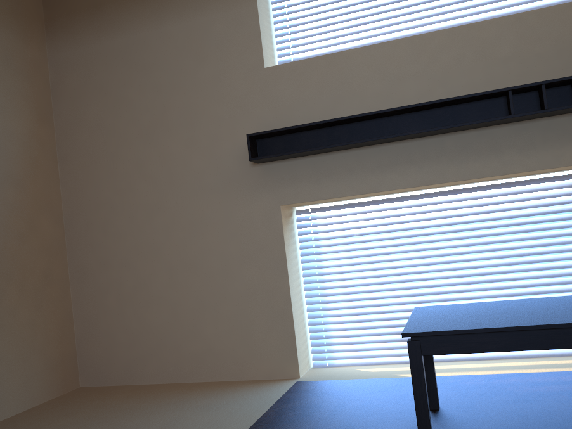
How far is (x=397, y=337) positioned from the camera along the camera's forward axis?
182 inches

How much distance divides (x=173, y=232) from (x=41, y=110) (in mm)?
1669

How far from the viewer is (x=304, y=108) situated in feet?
14.8

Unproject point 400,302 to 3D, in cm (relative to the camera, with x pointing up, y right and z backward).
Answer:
(-72, 94, -461)

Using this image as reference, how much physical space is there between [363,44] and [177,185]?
1.97m

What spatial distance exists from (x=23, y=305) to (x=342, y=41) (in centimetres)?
344

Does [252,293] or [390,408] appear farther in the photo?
[252,293]

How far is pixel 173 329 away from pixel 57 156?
6.38 ft

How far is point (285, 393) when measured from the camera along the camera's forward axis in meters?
4.08

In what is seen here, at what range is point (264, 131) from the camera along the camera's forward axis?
4394 millimetres

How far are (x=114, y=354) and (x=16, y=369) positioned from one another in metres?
0.83

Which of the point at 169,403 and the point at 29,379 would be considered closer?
the point at 169,403

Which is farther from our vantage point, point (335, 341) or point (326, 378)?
point (335, 341)

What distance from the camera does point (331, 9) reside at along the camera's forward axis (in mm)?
4828

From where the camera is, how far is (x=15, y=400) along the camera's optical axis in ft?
14.2

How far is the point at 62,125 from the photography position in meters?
5.18

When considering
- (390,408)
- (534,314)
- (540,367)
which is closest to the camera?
(534,314)

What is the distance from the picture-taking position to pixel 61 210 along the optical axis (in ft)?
16.9

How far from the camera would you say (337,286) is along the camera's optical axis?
4765 millimetres

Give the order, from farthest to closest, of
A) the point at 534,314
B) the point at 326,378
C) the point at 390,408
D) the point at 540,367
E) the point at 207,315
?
the point at 207,315 > the point at 326,378 > the point at 540,367 > the point at 390,408 > the point at 534,314

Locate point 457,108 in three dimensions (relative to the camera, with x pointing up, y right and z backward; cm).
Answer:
(78, 126, -415)

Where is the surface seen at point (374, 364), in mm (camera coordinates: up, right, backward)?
(-1243, 734, -4656)

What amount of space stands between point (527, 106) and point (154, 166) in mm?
3010
